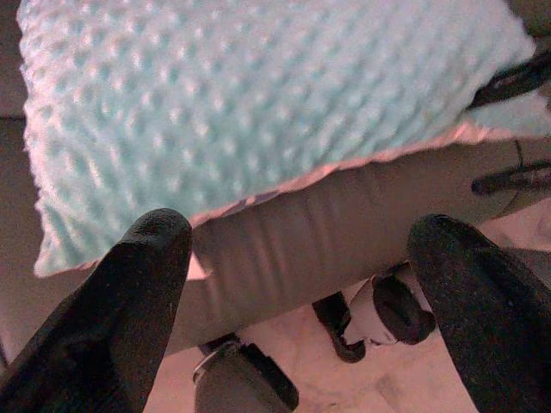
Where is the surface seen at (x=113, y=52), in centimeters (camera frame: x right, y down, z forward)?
(-8.7, -8.2, 18.4)

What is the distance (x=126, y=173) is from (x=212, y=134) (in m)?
0.05

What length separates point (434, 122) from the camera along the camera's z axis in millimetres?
252

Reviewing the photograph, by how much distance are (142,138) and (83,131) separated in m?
0.03

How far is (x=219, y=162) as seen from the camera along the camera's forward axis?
0.19 meters

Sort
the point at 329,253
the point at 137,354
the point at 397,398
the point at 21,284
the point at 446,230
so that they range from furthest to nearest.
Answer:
the point at 397,398
the point at 329,253
the point at 21,284
the point at 446,230
the point at 137,354

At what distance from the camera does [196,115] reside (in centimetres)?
18.3

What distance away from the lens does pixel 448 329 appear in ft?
0.28

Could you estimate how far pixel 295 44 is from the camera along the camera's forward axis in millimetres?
201

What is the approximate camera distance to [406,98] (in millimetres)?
225

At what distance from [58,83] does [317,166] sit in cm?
15.4

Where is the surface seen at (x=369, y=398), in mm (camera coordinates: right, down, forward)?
(202, 420, 760)

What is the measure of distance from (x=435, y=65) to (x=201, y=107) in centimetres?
15.7

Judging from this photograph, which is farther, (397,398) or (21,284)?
(397,398)

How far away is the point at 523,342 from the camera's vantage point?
2.39 inches

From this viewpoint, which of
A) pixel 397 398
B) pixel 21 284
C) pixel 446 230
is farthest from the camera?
pixel 397 398

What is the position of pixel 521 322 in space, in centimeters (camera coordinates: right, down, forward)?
(4.3, 2.0, 6.1)

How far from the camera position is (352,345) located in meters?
0.77

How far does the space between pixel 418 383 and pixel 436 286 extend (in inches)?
32.97

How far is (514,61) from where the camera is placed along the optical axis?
0.25 metres

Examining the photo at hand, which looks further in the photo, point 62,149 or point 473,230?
point 62,149

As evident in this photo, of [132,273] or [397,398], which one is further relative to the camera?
[397,398]
